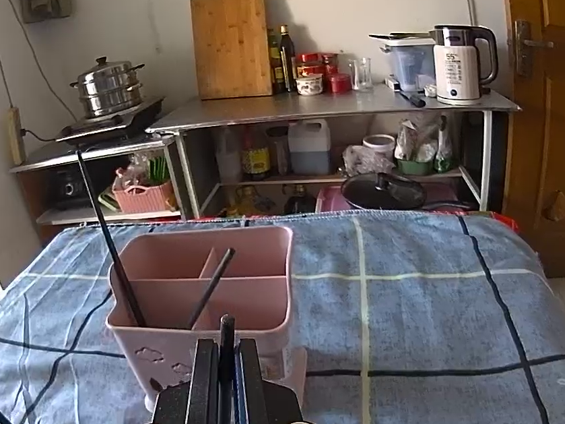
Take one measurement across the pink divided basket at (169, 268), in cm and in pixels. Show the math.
Physical span ≈ 15.2 cm
Edges: (106, 323), (290, 312)
Span in pixels = √((290 − 106)² + (323 − 312)²) = 184 px
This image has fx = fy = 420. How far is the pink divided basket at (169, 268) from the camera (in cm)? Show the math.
Distance from the camera = focal length × physical span ÷ span in pixels = 420 × 15.2 ÷ 184 = 34.7 cm
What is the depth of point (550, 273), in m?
1.296
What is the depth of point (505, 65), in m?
1.129
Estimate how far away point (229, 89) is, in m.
1.587
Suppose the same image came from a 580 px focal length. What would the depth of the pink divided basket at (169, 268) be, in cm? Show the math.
Distance from the camera = focal length × physical span ÷ span in pixels = 580 × 15.2 ÷ 184 = 47.9 cm
